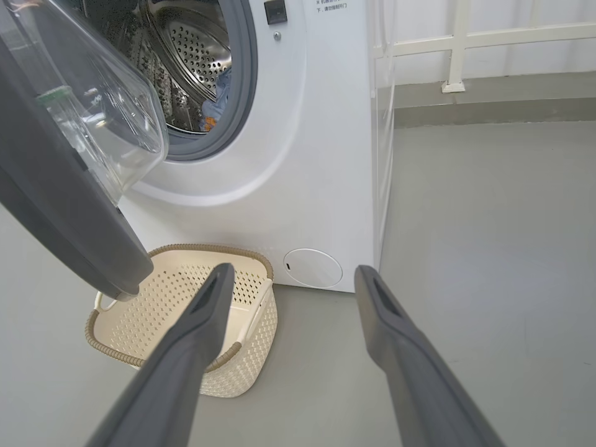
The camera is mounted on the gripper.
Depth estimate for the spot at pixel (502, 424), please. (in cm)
roughly 35.6cm
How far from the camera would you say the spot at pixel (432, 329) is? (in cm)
roughly 46.8cm
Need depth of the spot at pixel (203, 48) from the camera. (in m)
roughly 0.638m
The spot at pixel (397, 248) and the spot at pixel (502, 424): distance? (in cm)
roughly 32.4cm
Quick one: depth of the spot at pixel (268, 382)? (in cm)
roughly 45.0cm
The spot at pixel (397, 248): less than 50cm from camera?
no
